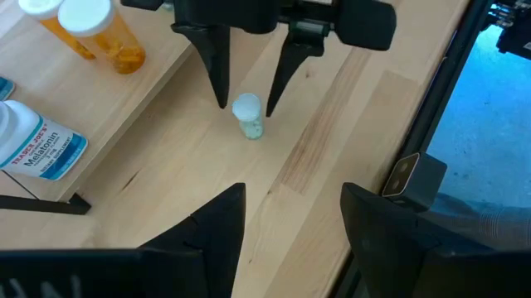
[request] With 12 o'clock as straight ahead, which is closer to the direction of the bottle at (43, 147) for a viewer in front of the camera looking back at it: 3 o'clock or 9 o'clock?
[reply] 3 o'clock
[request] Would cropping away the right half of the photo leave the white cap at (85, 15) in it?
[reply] yes
